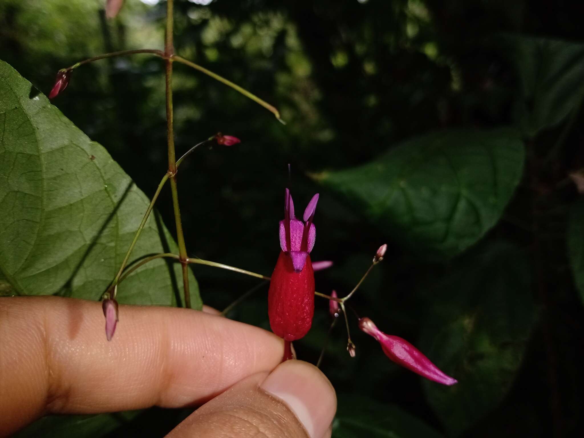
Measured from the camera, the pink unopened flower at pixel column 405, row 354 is three inches away.
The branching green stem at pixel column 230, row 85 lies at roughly three inches from the camera.
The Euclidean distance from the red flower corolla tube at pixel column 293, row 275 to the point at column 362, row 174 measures two inches.
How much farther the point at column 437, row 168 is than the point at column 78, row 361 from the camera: one inch.
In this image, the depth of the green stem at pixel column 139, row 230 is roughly three inches.
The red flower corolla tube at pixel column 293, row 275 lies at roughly three inches from the camera.
